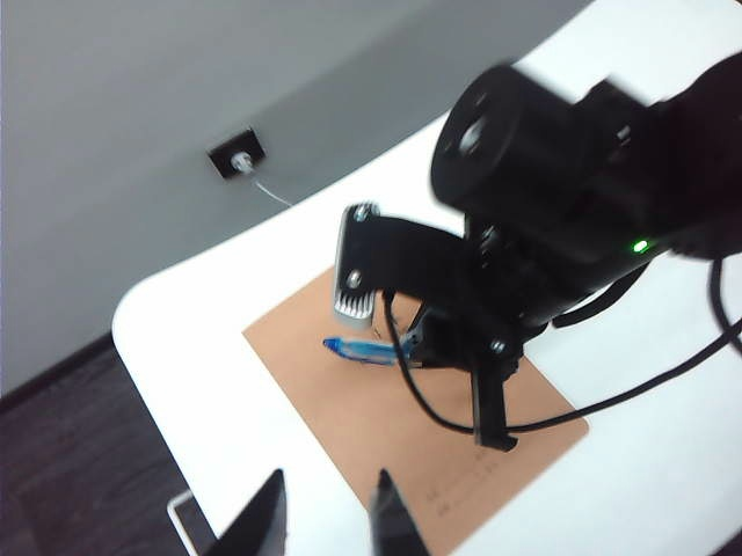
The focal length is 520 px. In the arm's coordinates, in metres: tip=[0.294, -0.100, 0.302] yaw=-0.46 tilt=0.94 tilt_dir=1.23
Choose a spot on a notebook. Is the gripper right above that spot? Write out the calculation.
Notebook: pixel (349, 410)
Going straight down, the gripper lands at: (432, 513)
Offset right in the picture ~ -0.068 m
Offset up in the picture ~ 0.077 m
Picture right, in the arm's axes = (cos(yaw), sin(yaw)) = (cos(-0.46), sin(-0.46)) = (0.896, -0.444)
Picture up, in the arm's axes = (-sin(yaw), cos(yaw)) = (0.444, 0.896)
Move = offset right * picture right + offset up * picture up = -0.068 * (0.896, -0.444) + 0.077 * (0.444, 0.896) = (-0.027, 0.099) m
New position = tip + move = (0.294, -0.100) + (-0.027, 0.099) = (0.267, -0.001) m
Length of the move = sqrt((-0.027)**2 + 0.099**2) = 0.103 m
Lined up (within 0.02 m)? 0.103 >= 0.02, so no
